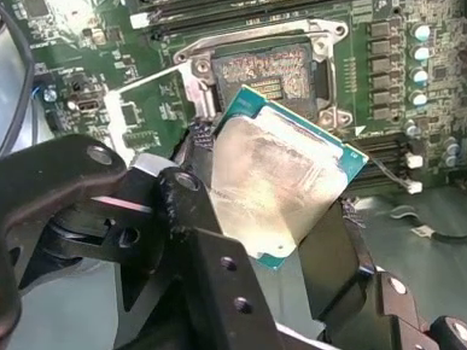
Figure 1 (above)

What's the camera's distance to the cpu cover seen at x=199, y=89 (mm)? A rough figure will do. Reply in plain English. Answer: About 294 mm.
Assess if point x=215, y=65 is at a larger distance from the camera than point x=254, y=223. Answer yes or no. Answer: yes
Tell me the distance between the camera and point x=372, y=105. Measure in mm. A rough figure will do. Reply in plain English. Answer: About 304 mm from the camera.
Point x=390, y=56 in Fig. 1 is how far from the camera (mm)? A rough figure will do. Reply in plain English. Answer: Somewhere near 288 mm.
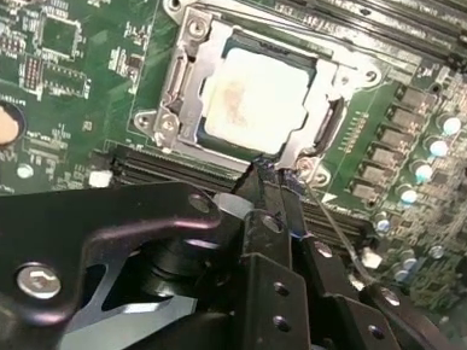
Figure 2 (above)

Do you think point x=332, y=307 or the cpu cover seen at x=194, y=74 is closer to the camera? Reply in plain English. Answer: It looks like point x=332, y=307 is nearer.
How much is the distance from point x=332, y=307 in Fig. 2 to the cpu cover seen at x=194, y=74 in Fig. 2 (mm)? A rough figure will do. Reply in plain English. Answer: Around 146 mm, point to point.
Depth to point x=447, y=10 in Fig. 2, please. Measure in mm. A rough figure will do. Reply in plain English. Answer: Roughly 209 mm from the viewpoint.
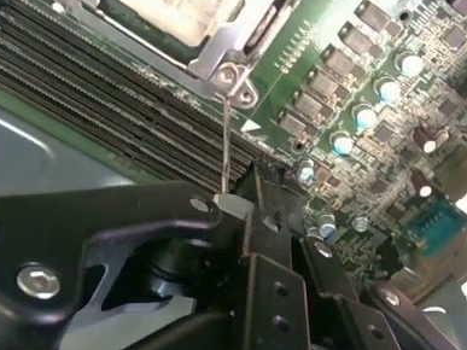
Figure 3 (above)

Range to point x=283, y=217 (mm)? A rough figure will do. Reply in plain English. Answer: About 131 mm.
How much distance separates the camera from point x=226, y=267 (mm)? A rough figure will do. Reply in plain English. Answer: It's roughly 110 mm from the lens.
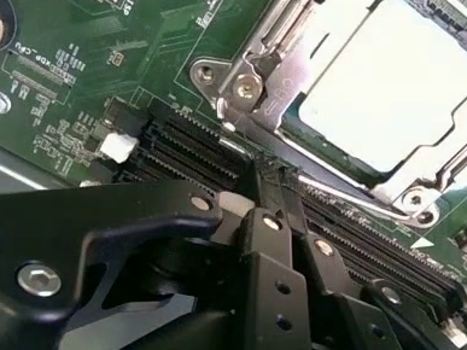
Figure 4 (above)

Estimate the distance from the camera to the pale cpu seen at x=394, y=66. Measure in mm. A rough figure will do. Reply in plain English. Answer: Its depth is about 139 mm.
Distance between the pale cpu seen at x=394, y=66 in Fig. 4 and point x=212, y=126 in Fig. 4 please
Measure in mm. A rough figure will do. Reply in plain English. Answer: About 58 mm.
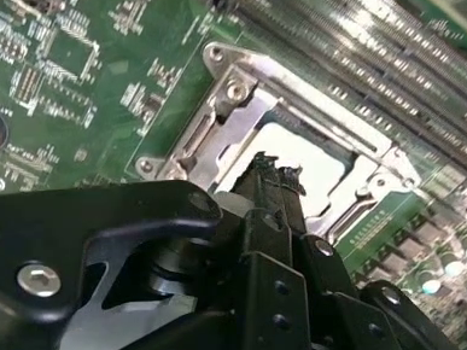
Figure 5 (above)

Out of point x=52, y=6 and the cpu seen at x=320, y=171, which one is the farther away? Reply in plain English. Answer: The more distant is the cpu seen at x=320, y=171.
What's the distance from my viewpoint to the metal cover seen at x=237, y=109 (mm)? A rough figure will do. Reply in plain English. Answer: Close to 180 mm.
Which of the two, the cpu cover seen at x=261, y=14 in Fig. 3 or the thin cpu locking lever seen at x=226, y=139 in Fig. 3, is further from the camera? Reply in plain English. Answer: The thin cpu locking lever is farther.
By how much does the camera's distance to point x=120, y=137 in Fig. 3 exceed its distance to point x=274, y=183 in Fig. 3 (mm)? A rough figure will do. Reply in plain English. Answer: Point x=120, y=137 in Fig. 3 is farther by 65 mm.
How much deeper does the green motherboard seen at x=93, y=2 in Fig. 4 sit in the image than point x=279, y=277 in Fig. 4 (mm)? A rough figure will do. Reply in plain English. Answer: 48 mm behind.
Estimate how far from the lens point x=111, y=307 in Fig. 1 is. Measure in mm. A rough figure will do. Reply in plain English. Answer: 294 mm.
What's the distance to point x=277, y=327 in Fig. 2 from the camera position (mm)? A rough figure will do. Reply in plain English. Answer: It's roughly 78 mm from the lens.
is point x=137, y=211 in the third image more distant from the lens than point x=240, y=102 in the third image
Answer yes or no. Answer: no
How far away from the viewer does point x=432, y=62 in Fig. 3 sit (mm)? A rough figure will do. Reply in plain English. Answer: It's 194 mm away.
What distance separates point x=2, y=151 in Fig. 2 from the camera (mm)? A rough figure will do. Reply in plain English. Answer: 243 mm from the camera.
